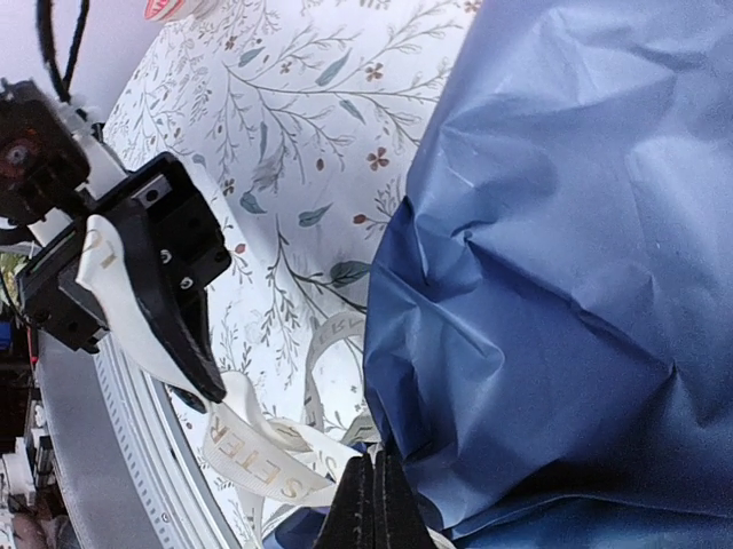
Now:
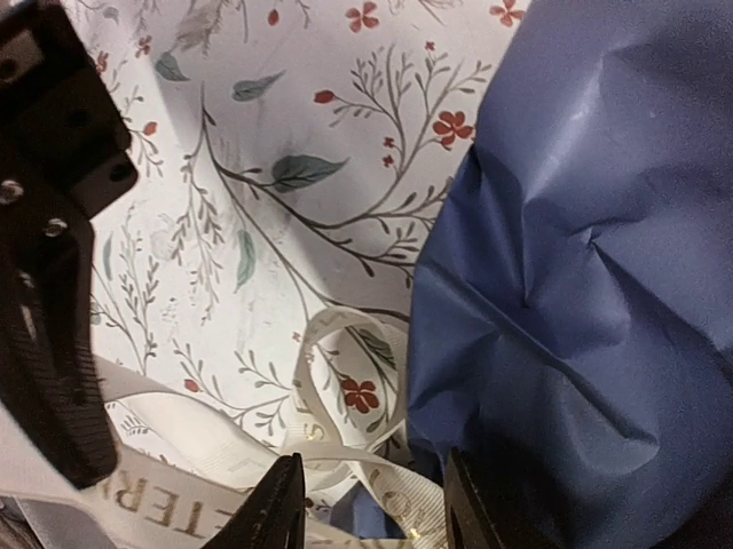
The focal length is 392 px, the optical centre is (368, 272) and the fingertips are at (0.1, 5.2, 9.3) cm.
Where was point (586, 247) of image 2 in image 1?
[463, 244]
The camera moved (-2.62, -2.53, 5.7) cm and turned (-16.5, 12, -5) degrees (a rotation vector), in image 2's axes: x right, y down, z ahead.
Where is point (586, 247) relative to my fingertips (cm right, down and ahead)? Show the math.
In image 1: (463, 244)
Lens distortion: too large to triangulate
Depth by eye ≈ 7.4 cm
Right of the camera ≈ 4.6 cm
Down from the camera ≈ -0.5 cm
From the fingertips = (right, down, depth) - fingertips = (4.6, -0.5, 7.4) - (0.1, 5.2, 9.3) = (4.5, -5.7, -1.9) cm
Between the fingers? no
